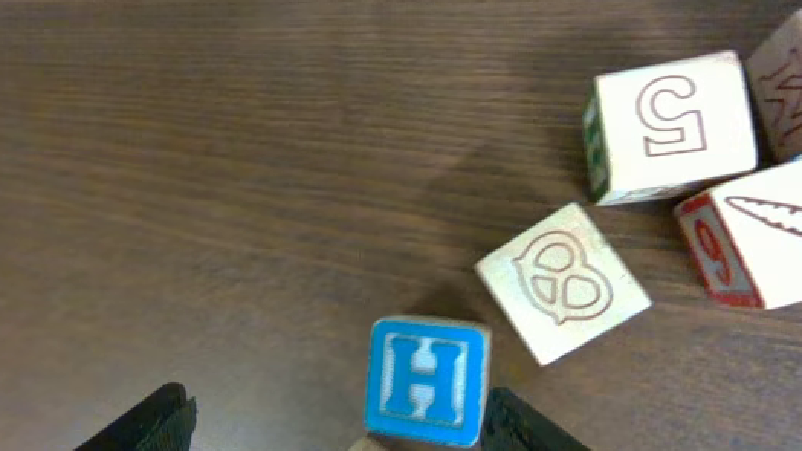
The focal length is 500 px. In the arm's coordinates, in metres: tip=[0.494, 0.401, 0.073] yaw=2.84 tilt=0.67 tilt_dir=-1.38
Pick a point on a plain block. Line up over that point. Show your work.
Plain block: at (567, 291)
Where the gripper would land: (389, 379)
Offset right in the image ≈ 0.046 m
Offset up in the image ≈ 0.025 m
Image right, in the arm's axes = (cos(yaw), sin(yaw)) = (cos(2.84), sin(2.84)) = (-0.955, 0.297)
Image up, in the arm's axes = (-sin(yaw), cos(yaw)) = (-0.297, -0.955)
Move = offset right × image right + offset up × image up = 0.046 × (-0.955, 0.297) + 0.025 × (-0.297, -0.955) = (-0.051, -0.010) m
New position = tip + move = (0.494, 0.401) + (-0.051, -0.010) = (0.443, 0.391) m
Length of the move = √((-0.051)² + (-0.010)²) = 0.052 m
Lined up to begin with (within 0.02 m)? 0.052 ≥ 0.02, so no
